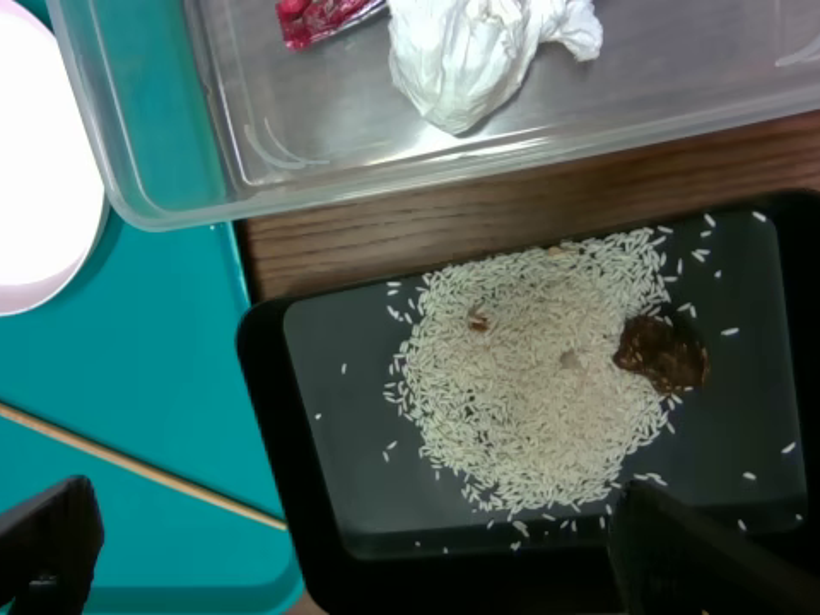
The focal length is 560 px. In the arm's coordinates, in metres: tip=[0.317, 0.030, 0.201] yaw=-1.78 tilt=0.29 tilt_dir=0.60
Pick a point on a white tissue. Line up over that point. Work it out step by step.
White tissue: pixel (465, 41)
Going straight down, the gripper lands at: (437, 284)
Gap right in the image ≈ 0.011 m
Gap up in the image ≈ 0.107 m
Image right, in the arm's axes = (cos(yaw), sin(yaw)) = (cos(-1.78), sin(-1.78)) = (-0.208, -0.978)
Image up, in the arm's axes = (-sin(yaw), cos(yaw)) = (0.978, -0.208)
Move = gap right * image right + gap up * image up = 0.011 * (-0.208, -0.978) + 0.107 * (0.978, -0.208) = (0.102, -0.033) m
Target = tip + move = (0.317, 0.030) + (0.102, -0.033) = (0.419, -0.003) m
Length of the move = sqrt(0.102^2 + (-0.033)^2) = 0.107 m
Lined up before moving (within 0.02 m)? 0.107 >= 0.02, so no
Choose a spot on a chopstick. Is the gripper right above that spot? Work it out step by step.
Chopstick: pixel (55, 433)
Going straight down, the gripper lands at: (437, 284)
Gap right in the image ≈ -0.248 m
Gap up in the image ≈ -0.113 m
Image right, in the arm's axes = (cos(yaw), sin(yaw)) = (cos(-1.78), sin(-1.78)) = (-0.208, -0.978)
Image up, in the arm's axes = (-sin(yaw), cos(yaw)) = (0.978, -0.208)
Move = gap right * image right + gap up * image up = -0.248 * (-0.208, -0.978) + (-0.113) * (0.978, -0.208) = (-0.059, 0.266) m
Target = tip + move = (0.317, 0.030) + (-0.059, 0.266) = (0.258, 0.296) m
Length of the move = sqrt((-0.059)^2 + 0.266^2) = 0.272 m
Lined up (within 0.02 m)? 0.272 >= 0.02, so no
